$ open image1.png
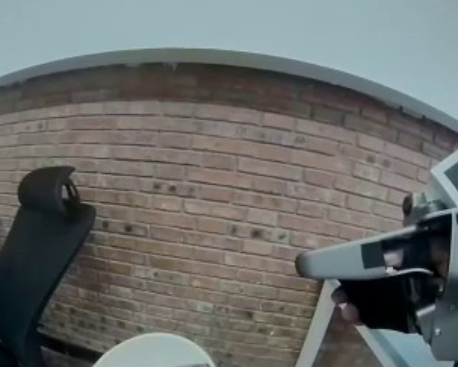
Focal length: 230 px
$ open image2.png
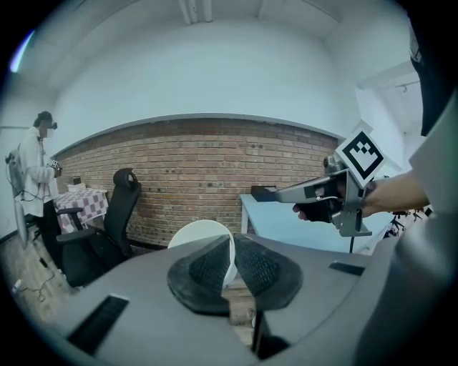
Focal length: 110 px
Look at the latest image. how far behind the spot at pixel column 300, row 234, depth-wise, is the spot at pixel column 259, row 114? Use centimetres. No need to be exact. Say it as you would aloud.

thirty-six centimetres

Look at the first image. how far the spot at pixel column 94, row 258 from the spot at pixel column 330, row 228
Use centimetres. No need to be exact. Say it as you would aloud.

ninety-nine centimetres

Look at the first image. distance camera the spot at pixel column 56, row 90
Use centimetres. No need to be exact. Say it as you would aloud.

eighty-eight centimetres

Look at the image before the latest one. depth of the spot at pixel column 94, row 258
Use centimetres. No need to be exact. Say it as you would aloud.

eighty-six centimetres

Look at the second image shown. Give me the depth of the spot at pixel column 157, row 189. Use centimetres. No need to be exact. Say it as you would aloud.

ninety-four centimetres

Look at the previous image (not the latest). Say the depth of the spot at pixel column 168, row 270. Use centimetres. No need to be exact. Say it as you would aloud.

eighty-five centimetres

